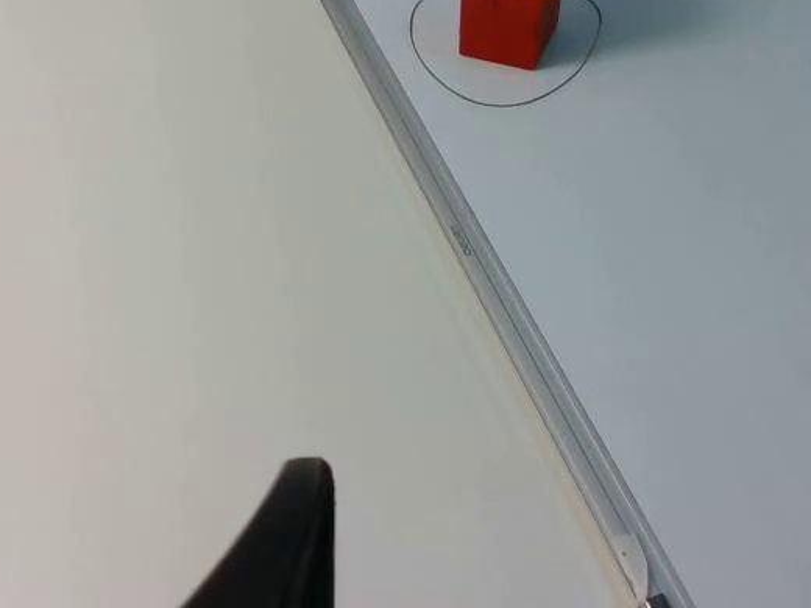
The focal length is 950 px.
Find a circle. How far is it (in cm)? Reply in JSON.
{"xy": [479, 81], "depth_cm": 59.1}
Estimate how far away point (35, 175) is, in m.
0.555
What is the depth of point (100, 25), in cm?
64.8
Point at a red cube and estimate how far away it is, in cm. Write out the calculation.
Position in the image: (507, 24)
Opposite edges: (460, 18), (550, 34)
Size in the image = sqrt((550 - 460)^2 + (34 - 18)^2) = 91 px
Physical size: about 5.7 cm
Distance from the camera = focal length * physical size / size in the image = 950 * 5.7 / 91 = 59.5 cm
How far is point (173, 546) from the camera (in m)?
0.407
